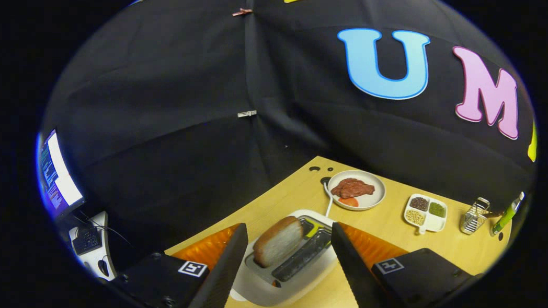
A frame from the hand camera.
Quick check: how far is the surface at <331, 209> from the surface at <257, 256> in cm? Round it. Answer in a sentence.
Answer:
They're about 38 cm apart.
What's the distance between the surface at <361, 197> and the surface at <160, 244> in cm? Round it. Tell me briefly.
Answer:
Roughly 102 cm.
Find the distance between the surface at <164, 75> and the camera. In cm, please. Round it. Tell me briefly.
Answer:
Roughly 53 cm from the viewpoint.
